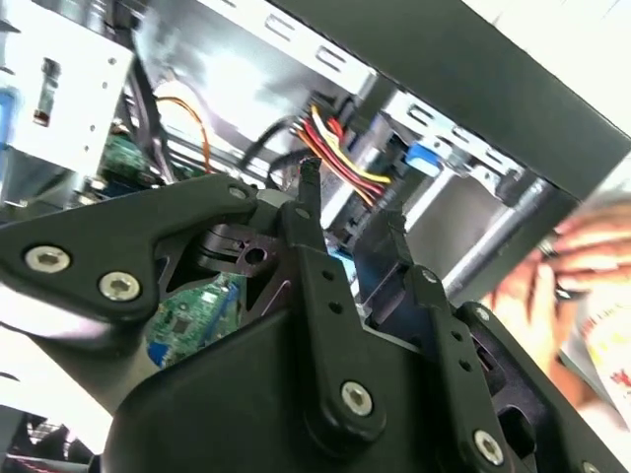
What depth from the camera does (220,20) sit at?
287 mm

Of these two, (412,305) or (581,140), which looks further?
(581,140)

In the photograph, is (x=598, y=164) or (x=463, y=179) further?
(x=463, y=179)

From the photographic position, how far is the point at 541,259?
42.4 centimetres

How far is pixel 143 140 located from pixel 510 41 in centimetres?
18.8

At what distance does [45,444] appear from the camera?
1.061 feet

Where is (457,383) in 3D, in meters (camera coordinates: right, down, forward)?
(0.029, 0.030, 0.077)

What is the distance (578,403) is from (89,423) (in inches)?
30.17

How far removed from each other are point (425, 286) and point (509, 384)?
0.033 meters

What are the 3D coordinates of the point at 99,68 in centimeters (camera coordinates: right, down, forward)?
(-8.4, -6.5, 15.2)

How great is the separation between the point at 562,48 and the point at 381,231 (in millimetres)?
307

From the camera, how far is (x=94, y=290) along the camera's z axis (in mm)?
63

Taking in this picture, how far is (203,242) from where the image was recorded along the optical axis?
100 millimetres

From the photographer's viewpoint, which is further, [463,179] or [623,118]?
[623,118]

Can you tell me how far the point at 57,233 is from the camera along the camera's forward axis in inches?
2.72

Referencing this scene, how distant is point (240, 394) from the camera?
63 millimetres

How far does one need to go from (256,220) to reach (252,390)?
5.3 cm

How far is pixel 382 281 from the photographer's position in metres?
0.127

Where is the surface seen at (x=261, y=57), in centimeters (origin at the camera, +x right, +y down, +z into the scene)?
(-4.1, -13.8, 30.4)

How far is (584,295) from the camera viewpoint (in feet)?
1.385

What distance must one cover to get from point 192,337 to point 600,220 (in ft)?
1.503

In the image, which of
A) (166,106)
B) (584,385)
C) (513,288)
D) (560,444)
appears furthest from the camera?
(584,385)

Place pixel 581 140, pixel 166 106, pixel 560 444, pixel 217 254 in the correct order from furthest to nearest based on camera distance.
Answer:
pixel 166 106
pixel 581 140
pixel 217 254
pixel 560 444
